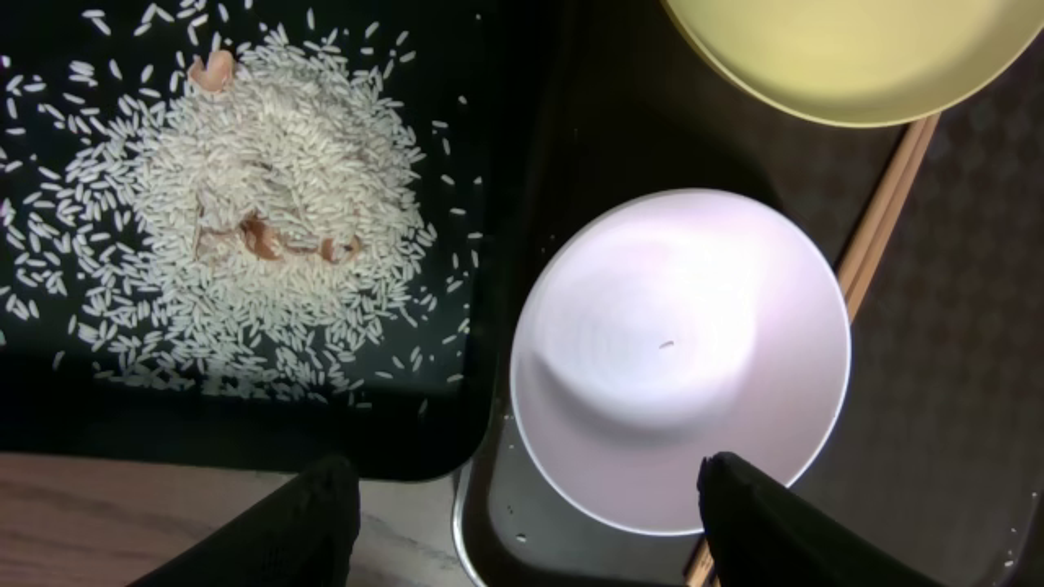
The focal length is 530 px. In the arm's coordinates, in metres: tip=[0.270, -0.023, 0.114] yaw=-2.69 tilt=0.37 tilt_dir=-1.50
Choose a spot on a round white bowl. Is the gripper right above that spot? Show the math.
Round white bowl: at (679, 353)
Going straight down, the gripper lands at: (482, 351)
Error right in the image ~ 0.083 m
Error up in the image ~ -0.005 m
Image right, in the arm's axes = (cos(yaw), sin(yaw)) = (cos(-2.69), sin(-2.69)) = (-0.900, -0.436)
Image up, in the arm's axes = (-sin(yaw), cos(yaw)) = (0.436, -0.900)
Move = error right * image right + error up * image up = 0.083 * (-0.900, -0.436) + (-0.005) * (0.436, -0.900) = (-0.077, -0.032) m
New position = tip + move = (0.270, -0.023) + (-0.077, -0.032) = (0.193, -0.055) m
Length of the move = sqrt((-0.077)**2 + (-0.032)**2) = 0.083 m
Lined up (within 0.02 m)? 0.083 >= 0.02, so no
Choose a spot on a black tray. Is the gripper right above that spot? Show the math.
Black tray: at (70, 414)
Going straight down, the gripper lands at: (482, 351)
Error right in the image ~ -0.144 m
Error up in the image ~ -0.020 m
Image right, in the arm's axes = (cos(yaw), sin(yaw)) = (cos(-2.69), sin(-2.69)) = (-0.900, -0.436)
Image up, in the arm's axes = (-sin(yaw), cos(yaw)) = (0.436, -0.900)
Move = error right * image right + error up * image up = -0.144 * (-0.900, -0.436) + (-0.020) * (0.436, -0.900) = (0.121, 0.081) m
New position = tip + move = (0.270, -0.023) + (0.121, 0.081) = (0.391, 0.058) m
Length of the move = sqrt(0.121**2 + 0.081**2) = 0.146 m
Lined up (within 0.02 m)? 0.146 >= 0.02, so no
